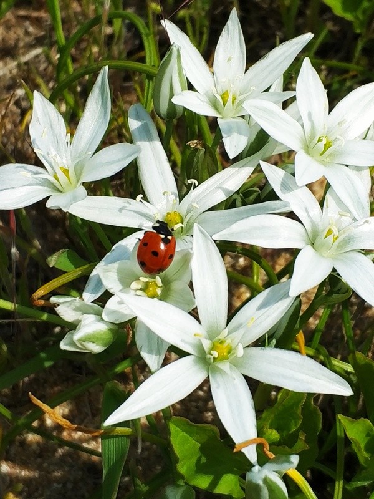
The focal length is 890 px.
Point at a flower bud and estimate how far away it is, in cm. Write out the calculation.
Location: (169, 85)
Edges: (165, 119), (174, 43)
Size in pixels = sqrt((174 - 165)^2 + (119 - 43)^2) = 77 px
Physical size ≈ 1.2 cm
Distance from the camera = focal length * physical size / size in pixels = 890 * 1.2 / 77 = 13.9 cm
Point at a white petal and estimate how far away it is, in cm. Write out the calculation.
Location: (290, 372)
Edges: (236, 358), (351, 389)
Size in pixels = sqrt((351 - 236)^2 + (389 - 358)^2) = 119 px
Physical size ≈ 1.6 cm
Distance from the camera = focal length * physical size / size in pixels = 890 * 1.6 / 119 = 12.0 cm
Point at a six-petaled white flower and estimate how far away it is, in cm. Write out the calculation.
Location: (222, 349)
Edges: (123, 299), (350, 394)
Size in pixels = sqrt((350 - 123)^2 + (394 - 299)^2) = 246 px
Physical size ≈ 3.4 cm
Distance from the camera = focal length * physical size / size in pixels = 890 * 3.4 / 246 = 12.3 cm
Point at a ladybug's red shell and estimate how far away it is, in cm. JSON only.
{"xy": [155, 252], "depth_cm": 12.2}
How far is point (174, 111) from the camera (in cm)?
14.4
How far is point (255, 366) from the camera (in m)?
0.13
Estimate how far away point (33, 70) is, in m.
0.19
